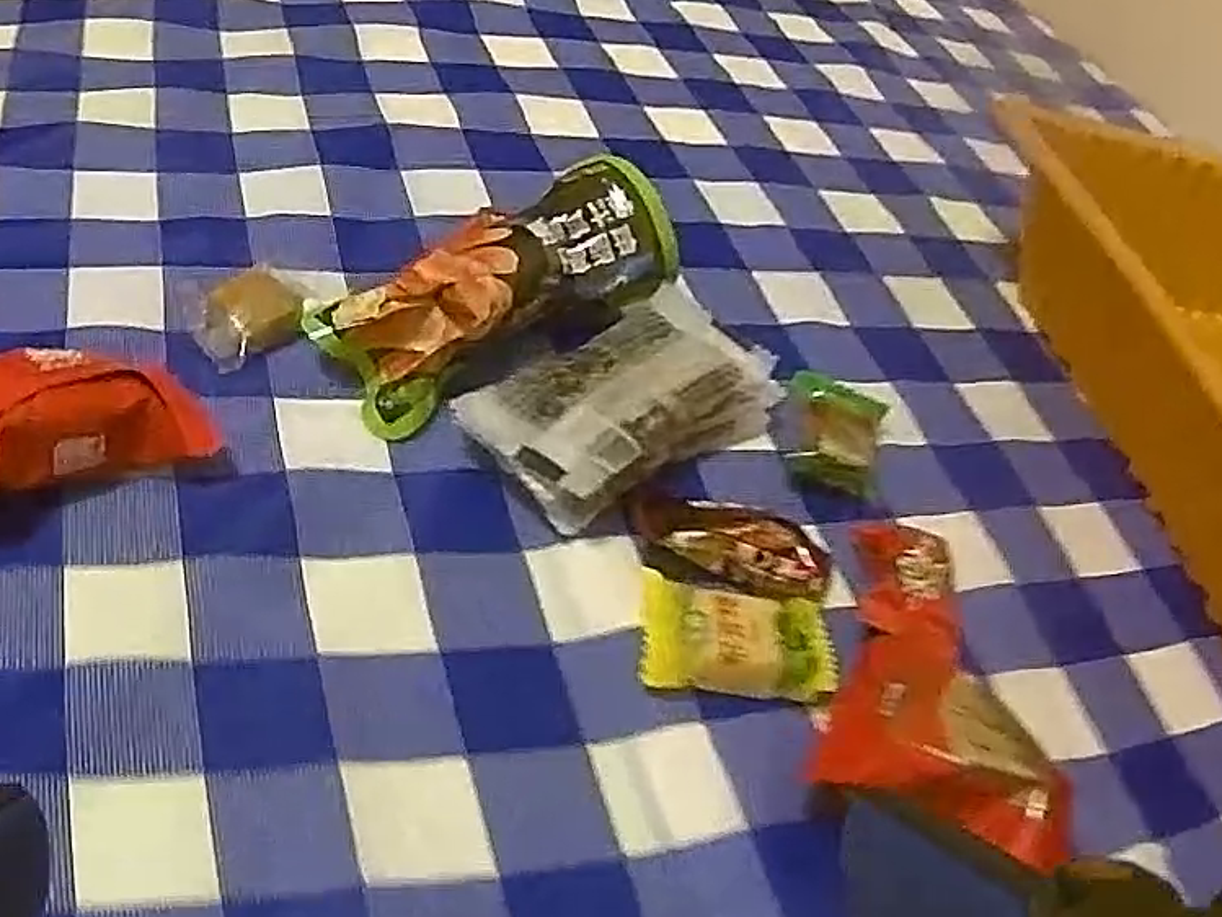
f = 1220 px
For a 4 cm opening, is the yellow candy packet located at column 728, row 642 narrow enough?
yes

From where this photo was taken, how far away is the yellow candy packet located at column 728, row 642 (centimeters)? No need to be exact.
~27 cm

